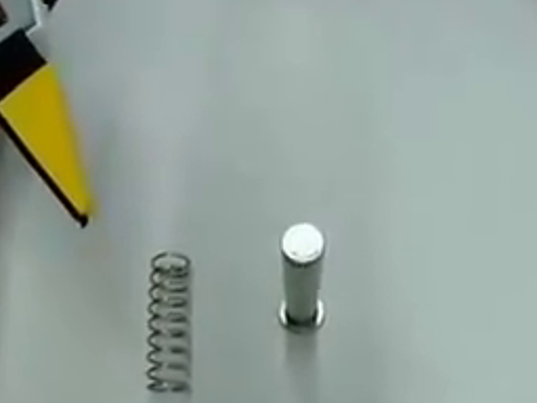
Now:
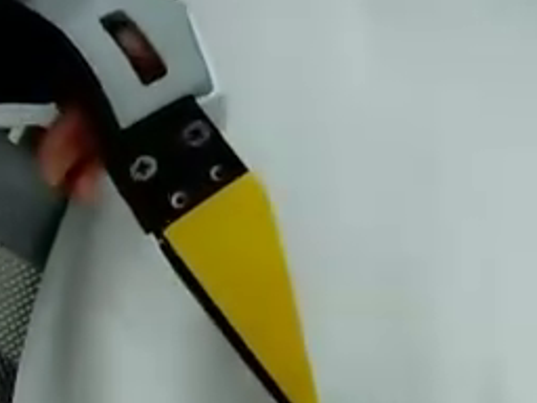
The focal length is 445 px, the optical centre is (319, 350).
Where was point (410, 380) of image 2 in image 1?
[229, 239]
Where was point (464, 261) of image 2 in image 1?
[285, 145]
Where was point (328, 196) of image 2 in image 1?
[174, 114]
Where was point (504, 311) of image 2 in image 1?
[319, 180]
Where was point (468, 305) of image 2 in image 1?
[285, 178]
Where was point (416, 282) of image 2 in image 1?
[240, 165]
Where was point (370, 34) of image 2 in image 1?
out of view
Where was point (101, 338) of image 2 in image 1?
out of view
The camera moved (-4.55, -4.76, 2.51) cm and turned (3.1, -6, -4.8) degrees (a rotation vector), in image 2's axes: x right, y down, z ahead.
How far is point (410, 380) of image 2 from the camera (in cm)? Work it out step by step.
In image 1: (229, 239)
Lens distortion: small
Without the rotation = (229, 239) rotated by (-3.1, 6, 4.8) degrees = (286, 261)
Disparity in x = 286 − 410 = -124 px
Pixels from centre = 286 − 319 = -33 px
Depth = (focal length × move right − pixels from centre × move ahead) ÷ disparity = (445 × (-4.55) − (-33) × 2.51) ÷ (-124) = (-2024.75 − (-82.83)) ÷ (-124) = -1941.92 ÷ (-124) = 15.7 cm
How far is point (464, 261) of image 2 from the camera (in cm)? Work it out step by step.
In image 1: (285, 145)
Lens distortion: too large to triangulate
Depth by eye ≈ 16.7 cm
